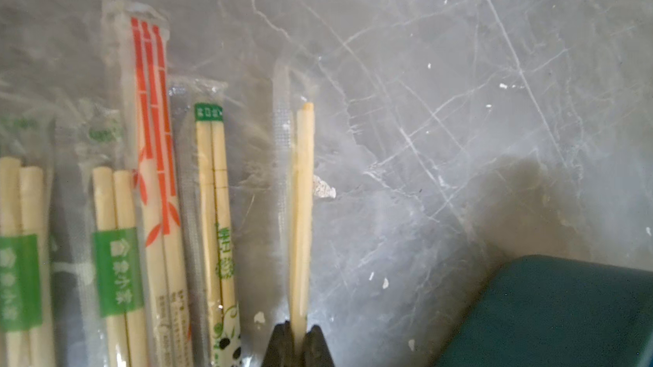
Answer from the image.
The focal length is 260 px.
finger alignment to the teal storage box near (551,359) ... Right: 4.1 inches, down: 0.6 inches.
